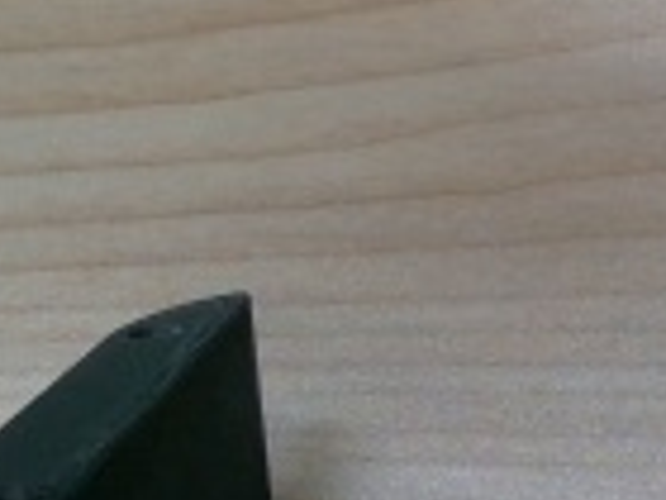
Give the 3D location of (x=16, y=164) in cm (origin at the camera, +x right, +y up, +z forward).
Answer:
(-3.6, 1.0, 13.5)

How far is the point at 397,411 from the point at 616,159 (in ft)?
0.128

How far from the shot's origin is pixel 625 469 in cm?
10.0

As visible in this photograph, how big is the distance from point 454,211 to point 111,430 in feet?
0.190

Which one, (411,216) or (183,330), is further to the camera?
(411,216)

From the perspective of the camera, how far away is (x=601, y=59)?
0.125m

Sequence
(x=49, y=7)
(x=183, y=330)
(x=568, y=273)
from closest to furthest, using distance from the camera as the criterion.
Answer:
(x=183, y=330) → (x=568, y=273) → (x=49, y=7)

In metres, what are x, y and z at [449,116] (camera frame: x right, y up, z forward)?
(0.014, 0.016, 0.126)

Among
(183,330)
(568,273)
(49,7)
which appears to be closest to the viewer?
(183,330)

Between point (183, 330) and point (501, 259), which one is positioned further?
point (501, 259)

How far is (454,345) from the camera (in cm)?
11.1

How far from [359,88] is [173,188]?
25mm

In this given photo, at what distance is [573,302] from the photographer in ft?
0.363

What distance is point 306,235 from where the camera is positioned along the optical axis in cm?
12.2

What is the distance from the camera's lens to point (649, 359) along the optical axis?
4.15 inches

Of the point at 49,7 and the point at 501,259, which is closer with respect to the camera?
the point at 501,259

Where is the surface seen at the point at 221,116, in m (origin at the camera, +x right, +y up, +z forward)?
(-0.013, 0.016, 0.133)

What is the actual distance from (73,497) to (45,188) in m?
0.072

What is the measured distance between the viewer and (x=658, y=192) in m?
0.115

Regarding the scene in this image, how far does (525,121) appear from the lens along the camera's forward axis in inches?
4.85

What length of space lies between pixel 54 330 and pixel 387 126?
4.3cm

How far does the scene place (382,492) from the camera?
4.14 inches
